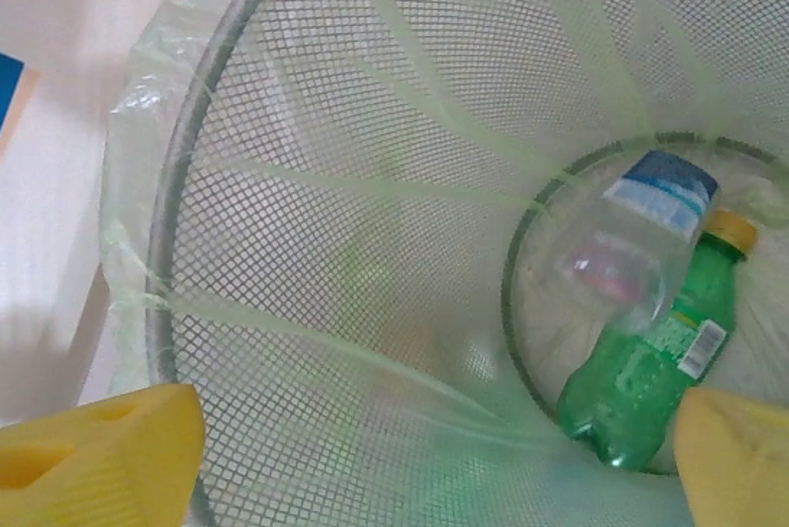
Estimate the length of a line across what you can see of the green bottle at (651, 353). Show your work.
Physical size ~ 15.4 cm
Edges: (592, 448), (738, 216)
Apparent size = sqrt((738 - 592)**2 + (448 - 216)**2) = 274 px
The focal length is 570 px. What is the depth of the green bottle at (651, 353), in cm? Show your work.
Distance from the camera = focal length * physical size / apparent size = 570 * 15.4 / 274 = 32.0 cm
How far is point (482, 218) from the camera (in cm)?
35.1
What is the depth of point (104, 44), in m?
0.62
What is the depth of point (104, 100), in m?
0.64
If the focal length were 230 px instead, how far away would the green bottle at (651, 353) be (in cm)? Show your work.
Distance from the camera = focal length * physical size / apparent size = 230 * 15.4 / 274 = 12.9 cm
